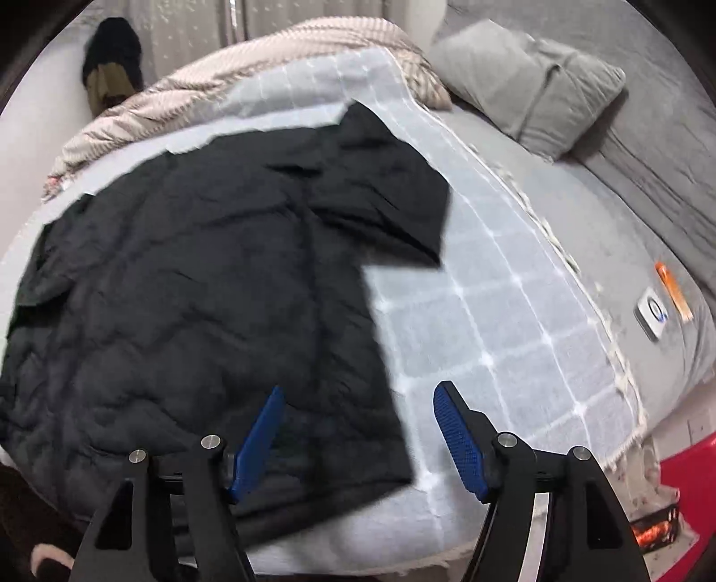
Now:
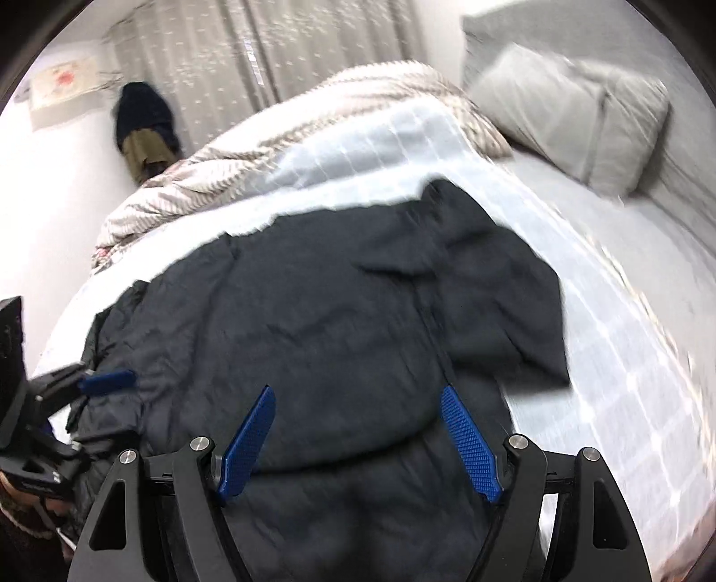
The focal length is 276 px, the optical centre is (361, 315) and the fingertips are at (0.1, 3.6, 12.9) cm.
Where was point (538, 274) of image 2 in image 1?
[423, 175]
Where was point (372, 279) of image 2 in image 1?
[274, 173]
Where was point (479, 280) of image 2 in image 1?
[361, 169]
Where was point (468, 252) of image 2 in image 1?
[358, 152]
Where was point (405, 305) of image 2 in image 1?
[294, 188]
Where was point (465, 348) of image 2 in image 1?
[330, 208]
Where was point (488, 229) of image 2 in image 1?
[384, 140]
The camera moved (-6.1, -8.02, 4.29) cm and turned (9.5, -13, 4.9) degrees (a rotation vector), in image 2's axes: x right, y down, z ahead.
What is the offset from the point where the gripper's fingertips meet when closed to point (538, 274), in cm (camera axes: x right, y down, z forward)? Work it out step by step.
In image 1: (423, 175)
Lens distortion: too large to triangulate
Estimated depth ~ 25.6 cm
Right of the camera ~ 19.4 cm
Down from the camera ~ -4.4 cm
From the fingertips = (right, down, depth) - fingertips = (19.4, -4.4, 25.6) - (0.1, 3.6, 12.9) = (19.3, -8.0, 12.7) cm
If I closed now, would that point be between the fingertips? no
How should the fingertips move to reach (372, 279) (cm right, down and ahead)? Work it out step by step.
In image 1: (274, 173)
Lens distortion: too large to triangulate
Estimated depth ~ 30.9 cm
Right of the camera = (x - centre x) * depth / focal length = (372 - 361) * 30.9 / 276 = 1.2 cm
Down from the camera = (y - centre y) * depth / focal length = (279 - 315) * 30.9 / 276 = -4.0 cm
From the fingertips = (right, down, depth) - fingertips = (1.2, -4.0, 30.9) - (0.1, 3.6, 12.9) = (1.1, -7.6, 18.0) cm
If I closed now, would that point be between the fingertips? no
